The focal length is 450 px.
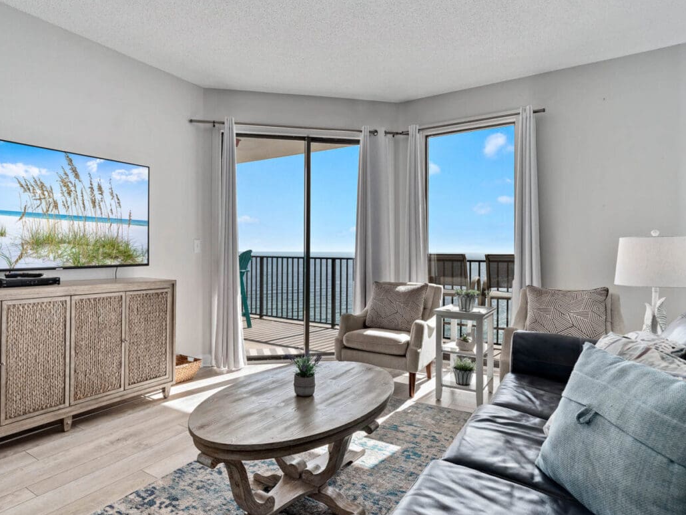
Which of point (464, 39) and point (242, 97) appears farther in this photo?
point (242, 97)

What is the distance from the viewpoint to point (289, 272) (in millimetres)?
6060

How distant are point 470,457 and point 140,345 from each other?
245cm

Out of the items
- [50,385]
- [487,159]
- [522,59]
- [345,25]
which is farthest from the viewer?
[487,159]

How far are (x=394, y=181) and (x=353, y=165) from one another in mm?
478

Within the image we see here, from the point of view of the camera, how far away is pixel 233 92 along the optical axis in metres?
4.40

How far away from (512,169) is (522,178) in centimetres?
34

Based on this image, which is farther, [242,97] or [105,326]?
[242,97]

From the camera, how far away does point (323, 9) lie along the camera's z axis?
2.92 m

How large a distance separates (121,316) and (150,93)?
2008 millimetres

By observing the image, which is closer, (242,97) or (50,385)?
(50,385)

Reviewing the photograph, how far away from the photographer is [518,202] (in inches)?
166

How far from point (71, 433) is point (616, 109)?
4.73 meters

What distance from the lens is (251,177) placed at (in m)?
4.89

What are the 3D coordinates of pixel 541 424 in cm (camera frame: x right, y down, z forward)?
(76, 65, 186)

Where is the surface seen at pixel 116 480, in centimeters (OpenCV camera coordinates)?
(-113, 110, 214)

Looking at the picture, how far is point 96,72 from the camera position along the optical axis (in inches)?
130

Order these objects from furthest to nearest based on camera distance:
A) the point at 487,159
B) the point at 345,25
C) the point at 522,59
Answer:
the point at 487,159, the point at 522,59, the point at 345,25

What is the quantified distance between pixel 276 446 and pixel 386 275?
336 centimetres

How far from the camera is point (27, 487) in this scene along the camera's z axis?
205cm

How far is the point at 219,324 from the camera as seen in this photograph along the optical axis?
4228 millimetres

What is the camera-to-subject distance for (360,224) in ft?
15.4

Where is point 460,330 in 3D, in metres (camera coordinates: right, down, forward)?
(1.00, 0.63, 4.09)
